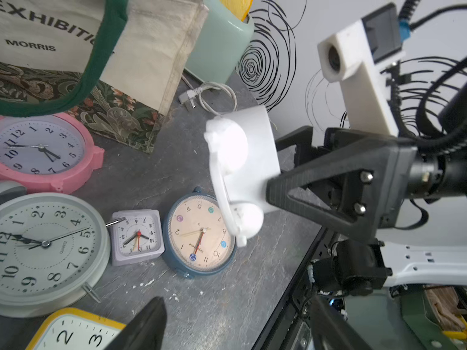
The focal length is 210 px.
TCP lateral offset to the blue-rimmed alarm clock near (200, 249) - left 0.06m
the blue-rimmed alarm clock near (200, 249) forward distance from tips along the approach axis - 0.18m
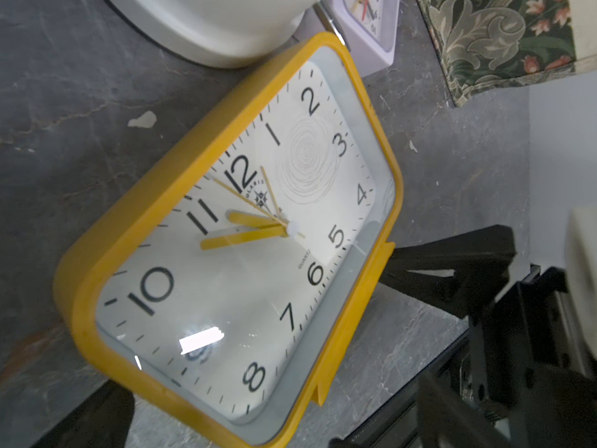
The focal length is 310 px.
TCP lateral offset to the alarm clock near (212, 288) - left 0.02m
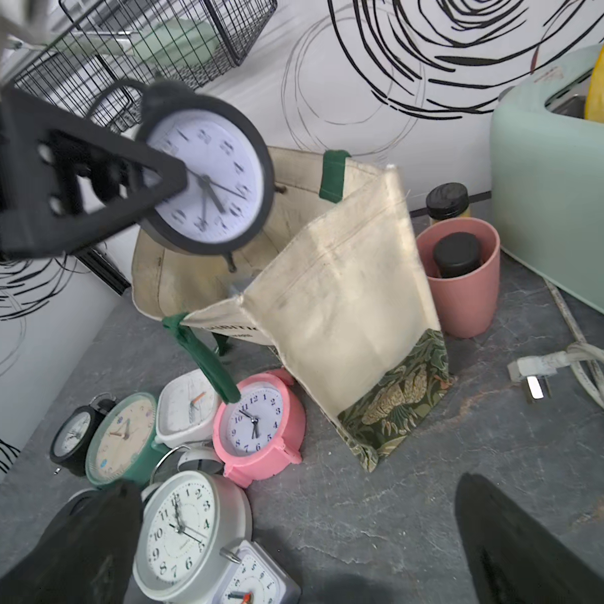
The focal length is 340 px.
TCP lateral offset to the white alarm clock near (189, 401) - left 0.15m
